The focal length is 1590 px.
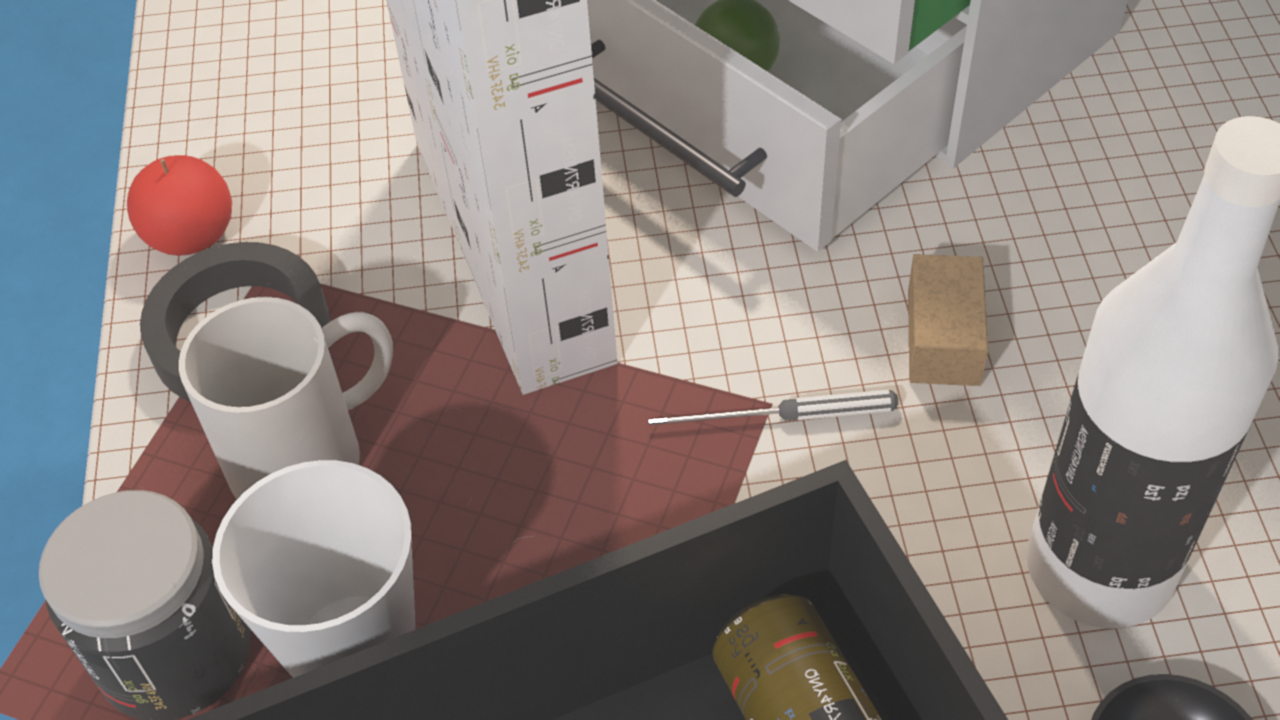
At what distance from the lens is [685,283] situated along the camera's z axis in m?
0.945

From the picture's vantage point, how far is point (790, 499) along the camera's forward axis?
0.710 m

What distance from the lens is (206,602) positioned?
0.740 m

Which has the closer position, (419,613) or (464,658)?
(464,658)

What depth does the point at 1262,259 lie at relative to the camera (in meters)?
0.939

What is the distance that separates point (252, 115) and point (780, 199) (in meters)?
0.361

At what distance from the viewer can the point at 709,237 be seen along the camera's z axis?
0.967 meters

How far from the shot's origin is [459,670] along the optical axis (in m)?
0.701

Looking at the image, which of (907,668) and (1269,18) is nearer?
(907,668)

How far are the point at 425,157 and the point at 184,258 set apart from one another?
0.525 ft

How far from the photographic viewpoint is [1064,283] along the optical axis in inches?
36.76

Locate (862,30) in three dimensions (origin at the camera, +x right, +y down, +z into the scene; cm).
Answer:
(12.3, -18.3, 88.1)

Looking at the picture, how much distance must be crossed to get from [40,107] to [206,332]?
4.777 feet

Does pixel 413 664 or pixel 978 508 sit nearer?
pixel 413 664

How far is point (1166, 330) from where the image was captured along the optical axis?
638 millimetres

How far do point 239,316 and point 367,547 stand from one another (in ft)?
0.464

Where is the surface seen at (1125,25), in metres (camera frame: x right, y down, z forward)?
(0.326, -0.225, 1.067)
